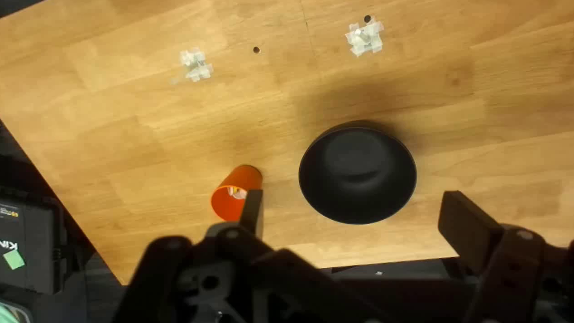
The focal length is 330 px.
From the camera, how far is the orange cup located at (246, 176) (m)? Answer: 0.546m
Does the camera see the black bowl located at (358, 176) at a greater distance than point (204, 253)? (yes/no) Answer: yes
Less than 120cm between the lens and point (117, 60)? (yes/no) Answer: yes
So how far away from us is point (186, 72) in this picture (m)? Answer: 0.520m
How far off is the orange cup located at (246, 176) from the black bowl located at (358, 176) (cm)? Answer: 18.7cm
